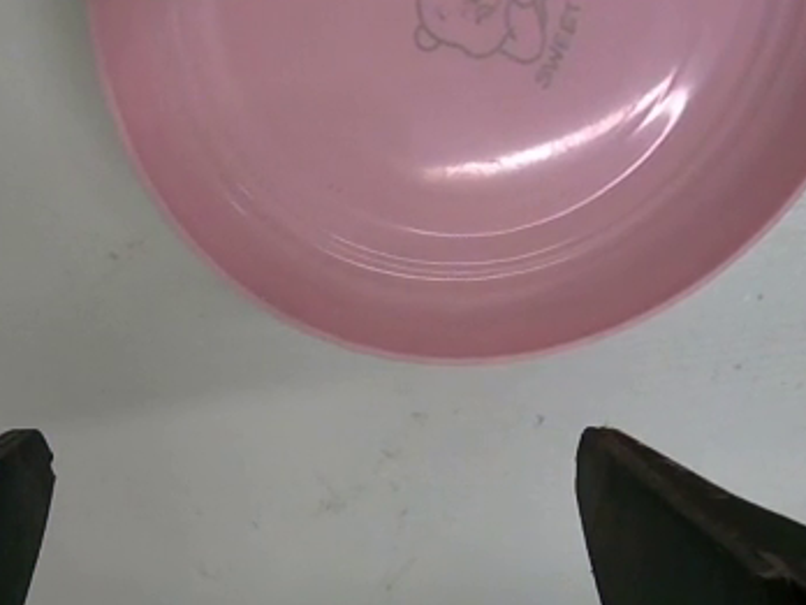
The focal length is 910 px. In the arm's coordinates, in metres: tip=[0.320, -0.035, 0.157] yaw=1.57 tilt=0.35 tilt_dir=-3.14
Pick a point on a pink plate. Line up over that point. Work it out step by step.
Pink plate: at (471, 59)
Where the gripper would land: (323, 175)
Error right in the picture ≈ 0.040 m
Error up in the picture ≈ 0.032 m
Picture right, in the arm's axes = (cos(yaw), sin(yaw)) = (cos(1.57), sin(1.57)) = (0.001, 1.000)
Picture up, in the arm's axes = (-sin(yaw), cos(yaw)) = (-1.000, 0.001)
Move = error right × picture right + error up × picture up = 0.040 × (0.001, 1.000) + 0.032 × (-1.000, 0.001) = (-0.032, 0.040) m
Target = tip + move = (0.320, -0.035) + (-0.032, 0.040) = (0.288, 0.005) m
Distance to move = √((-0.032)² + 0.040²) = 0.051 m
Lined up to begin with (within 0.02 m)? 0.051 ≥ 0.02, so no
